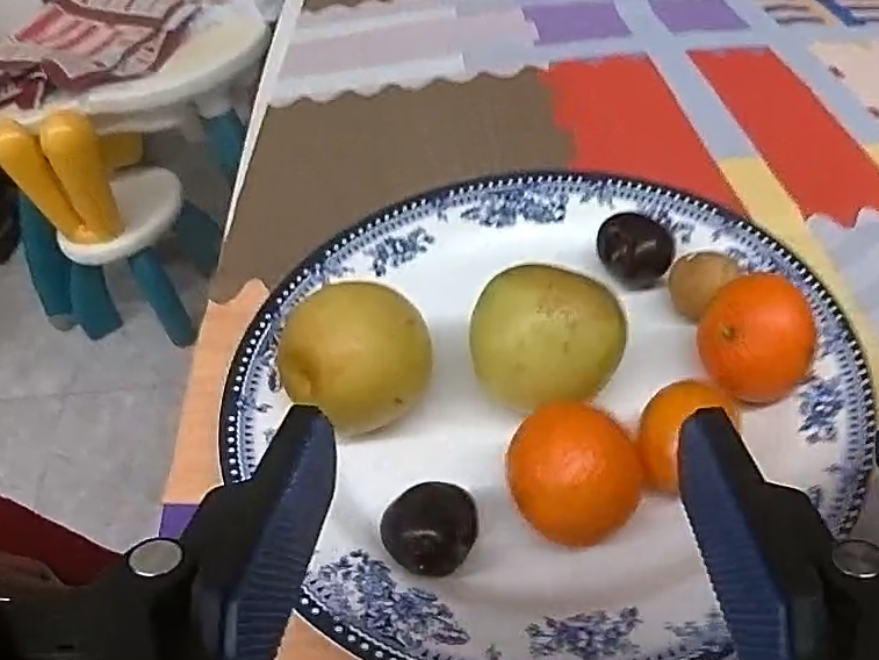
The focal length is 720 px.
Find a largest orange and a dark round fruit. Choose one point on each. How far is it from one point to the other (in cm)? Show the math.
Largest orange: at (575, 468), depth ≈ 17.6 cm
Dark round fruit: at (427, 526), depth ≈ 17.8 cm
Offset in the image plane ≈ 4.2 cm
Depth offset = 17.8 − 17.6 = 0.2 cm
Total distance = √(offset in the image plane² + depth offset²) = √(4.2² + 0.2²) = 4.2 cm
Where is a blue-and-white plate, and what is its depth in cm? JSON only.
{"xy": [537, 621], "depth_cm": 16.9}
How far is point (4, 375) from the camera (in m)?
1.203
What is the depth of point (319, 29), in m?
0.500
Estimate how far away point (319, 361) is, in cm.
20.4
